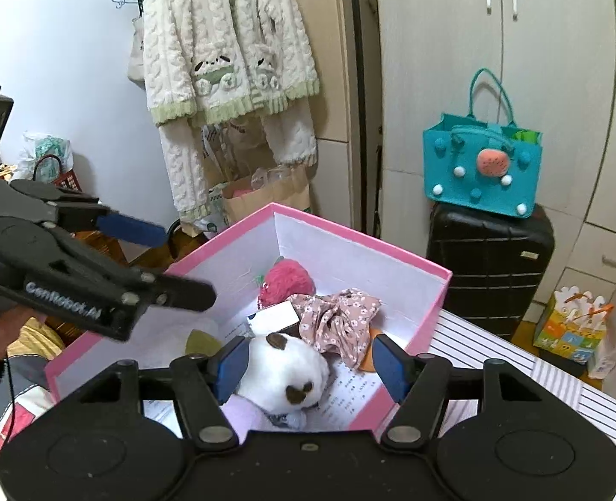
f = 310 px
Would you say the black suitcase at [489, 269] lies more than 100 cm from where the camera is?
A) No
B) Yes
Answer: A
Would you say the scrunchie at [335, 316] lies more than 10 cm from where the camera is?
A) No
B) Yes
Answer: B
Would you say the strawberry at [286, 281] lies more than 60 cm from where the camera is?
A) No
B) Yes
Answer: A
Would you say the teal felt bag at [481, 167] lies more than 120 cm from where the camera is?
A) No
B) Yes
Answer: A
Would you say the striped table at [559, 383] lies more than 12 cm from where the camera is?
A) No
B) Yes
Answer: B
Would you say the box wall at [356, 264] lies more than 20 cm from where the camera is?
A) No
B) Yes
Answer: B
